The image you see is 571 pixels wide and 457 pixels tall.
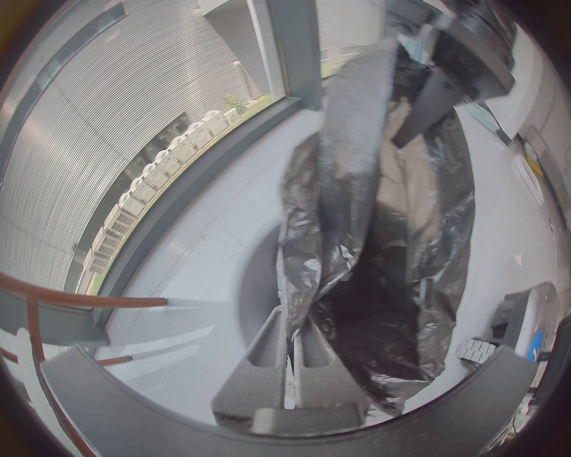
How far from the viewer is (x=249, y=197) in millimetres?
466

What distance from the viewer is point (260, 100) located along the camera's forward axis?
0.524 metres

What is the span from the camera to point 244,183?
19.29 inches

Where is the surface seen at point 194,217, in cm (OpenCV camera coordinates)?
(-29.9, -3.8, 46.8)

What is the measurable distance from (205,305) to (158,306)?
157mm

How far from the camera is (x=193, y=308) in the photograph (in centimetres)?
36.0

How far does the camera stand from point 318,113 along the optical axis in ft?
1.975

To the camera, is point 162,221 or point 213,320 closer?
point 213,320

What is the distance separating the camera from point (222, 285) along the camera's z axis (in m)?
0.376

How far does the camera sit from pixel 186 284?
0.389 m

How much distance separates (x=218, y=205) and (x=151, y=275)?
1.116ft

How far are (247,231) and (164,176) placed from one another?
1.167 feet

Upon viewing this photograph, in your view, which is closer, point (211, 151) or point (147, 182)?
point (147, 182)

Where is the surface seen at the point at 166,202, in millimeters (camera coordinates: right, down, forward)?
(-402, -90, 445)

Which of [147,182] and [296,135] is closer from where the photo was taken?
[147,182]

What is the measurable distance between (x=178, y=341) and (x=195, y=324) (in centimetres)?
9.0

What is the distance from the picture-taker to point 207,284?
382 mm

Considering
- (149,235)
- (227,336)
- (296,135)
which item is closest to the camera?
(227,336)

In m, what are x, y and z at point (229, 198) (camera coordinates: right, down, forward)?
(-0.177, -0.099, 0.476)

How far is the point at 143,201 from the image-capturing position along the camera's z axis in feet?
1.346

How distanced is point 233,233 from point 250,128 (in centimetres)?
40.6

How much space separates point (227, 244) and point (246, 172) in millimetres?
255

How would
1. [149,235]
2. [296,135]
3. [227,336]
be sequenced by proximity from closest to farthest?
[227,336] → [149,235] → [296,135]
